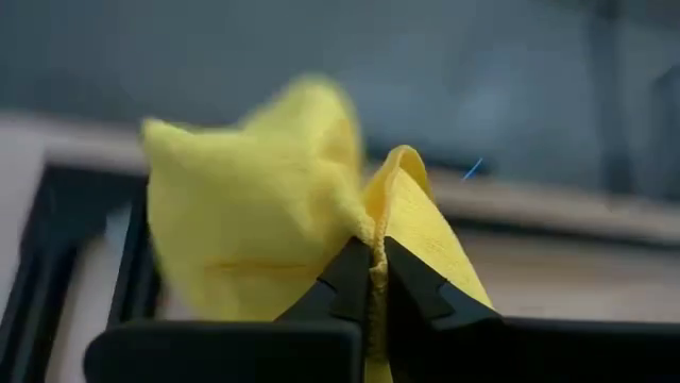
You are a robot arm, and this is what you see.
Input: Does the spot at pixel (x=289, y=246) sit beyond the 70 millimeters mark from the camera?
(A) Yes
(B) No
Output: A
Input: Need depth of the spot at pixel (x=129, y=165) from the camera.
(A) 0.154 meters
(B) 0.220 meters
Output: B
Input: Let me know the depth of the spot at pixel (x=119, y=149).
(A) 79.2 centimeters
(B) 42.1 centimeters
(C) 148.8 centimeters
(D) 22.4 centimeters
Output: D
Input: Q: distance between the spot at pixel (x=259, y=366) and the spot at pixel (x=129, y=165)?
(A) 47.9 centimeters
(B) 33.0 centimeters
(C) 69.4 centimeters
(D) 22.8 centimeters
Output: D
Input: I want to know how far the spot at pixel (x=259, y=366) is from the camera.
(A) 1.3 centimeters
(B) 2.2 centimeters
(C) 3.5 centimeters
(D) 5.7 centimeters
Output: C
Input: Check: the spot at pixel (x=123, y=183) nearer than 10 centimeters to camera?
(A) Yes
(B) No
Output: B
